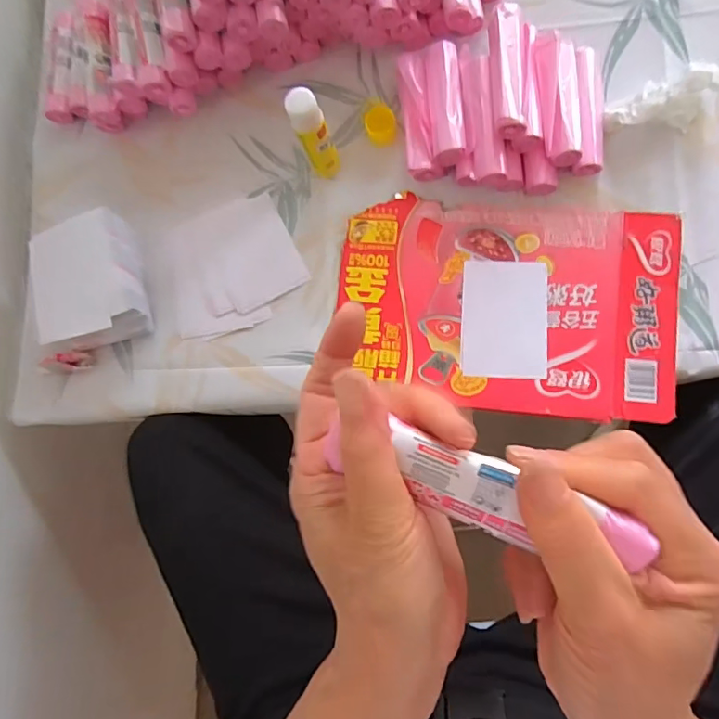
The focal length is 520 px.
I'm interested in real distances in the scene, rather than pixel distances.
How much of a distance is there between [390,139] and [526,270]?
19.3 cm

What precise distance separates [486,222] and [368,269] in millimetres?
125

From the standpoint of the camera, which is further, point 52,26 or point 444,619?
point 52,26

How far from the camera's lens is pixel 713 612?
0.174m

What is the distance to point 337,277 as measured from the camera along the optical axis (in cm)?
53.2

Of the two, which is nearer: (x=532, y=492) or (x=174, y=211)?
(x=532, y=492)

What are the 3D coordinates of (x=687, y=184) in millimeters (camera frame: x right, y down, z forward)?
(314, -167, 488)

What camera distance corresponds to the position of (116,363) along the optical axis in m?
0.552

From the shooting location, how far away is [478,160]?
49.0 centimetres

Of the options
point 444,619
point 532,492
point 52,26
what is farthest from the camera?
point 52,26

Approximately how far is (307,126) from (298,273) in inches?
5.48

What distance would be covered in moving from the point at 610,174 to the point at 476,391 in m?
0.249

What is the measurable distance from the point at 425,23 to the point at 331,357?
46.3 centimetres

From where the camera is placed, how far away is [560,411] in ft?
1.573

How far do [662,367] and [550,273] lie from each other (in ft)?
0.442

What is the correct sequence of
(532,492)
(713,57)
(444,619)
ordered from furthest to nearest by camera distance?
1. (713,57)
2. (444,619)
3. (532,492)

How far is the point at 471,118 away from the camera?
49.1cm

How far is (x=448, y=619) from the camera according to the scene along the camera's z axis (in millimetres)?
204

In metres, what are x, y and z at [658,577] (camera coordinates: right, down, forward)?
(0.103, 0.075, 0.175)

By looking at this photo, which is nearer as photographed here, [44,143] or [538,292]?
[538,292]

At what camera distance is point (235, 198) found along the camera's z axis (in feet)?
1.837

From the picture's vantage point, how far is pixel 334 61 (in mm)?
562

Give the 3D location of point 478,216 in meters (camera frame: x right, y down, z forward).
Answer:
(0.118, -0.141, 0.515)
